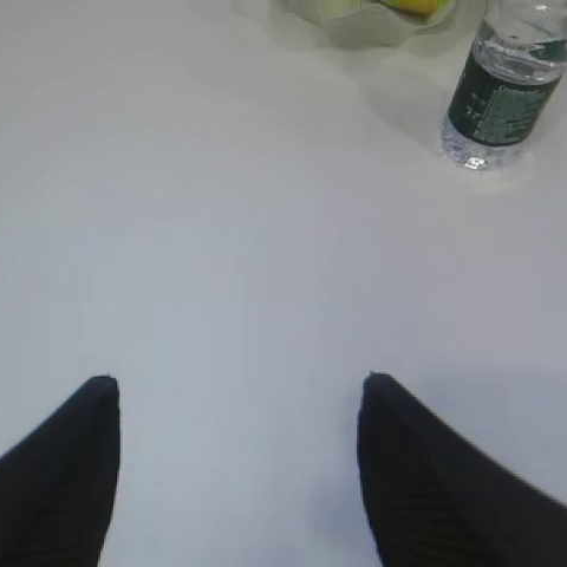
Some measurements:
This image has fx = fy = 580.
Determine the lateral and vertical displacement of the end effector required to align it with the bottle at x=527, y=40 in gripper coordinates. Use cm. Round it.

right 17 centimetres, up 7 centimetres

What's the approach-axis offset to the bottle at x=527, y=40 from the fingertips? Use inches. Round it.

11 inches

